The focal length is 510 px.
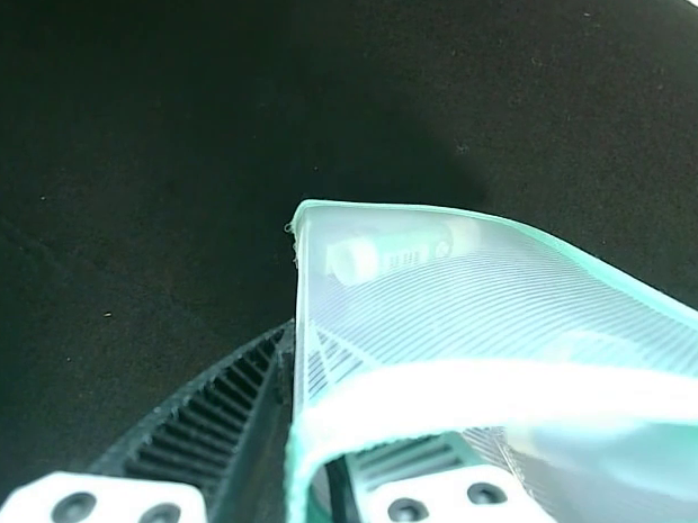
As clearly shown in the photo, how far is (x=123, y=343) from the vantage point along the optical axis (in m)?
0.21

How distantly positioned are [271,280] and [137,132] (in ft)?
0.25

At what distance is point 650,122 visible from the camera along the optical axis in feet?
0.70

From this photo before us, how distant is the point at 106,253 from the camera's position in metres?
0.20

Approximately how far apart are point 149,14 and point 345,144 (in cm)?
8.4

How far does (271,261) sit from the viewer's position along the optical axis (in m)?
0.21

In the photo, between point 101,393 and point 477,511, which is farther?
point 101,393

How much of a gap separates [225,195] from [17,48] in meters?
0.09

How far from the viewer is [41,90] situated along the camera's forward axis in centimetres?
18.3

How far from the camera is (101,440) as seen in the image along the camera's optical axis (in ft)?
0.72

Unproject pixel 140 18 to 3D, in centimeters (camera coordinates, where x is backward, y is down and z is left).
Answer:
(-18.1, -8.7, 7.5)

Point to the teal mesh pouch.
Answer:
[471, 322]

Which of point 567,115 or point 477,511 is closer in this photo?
point 477,511

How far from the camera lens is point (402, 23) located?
192 millimetres

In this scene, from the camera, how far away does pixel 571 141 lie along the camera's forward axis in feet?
0.69

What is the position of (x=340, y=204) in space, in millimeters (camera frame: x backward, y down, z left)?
(-204, -23, 3)

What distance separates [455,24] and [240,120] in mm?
89
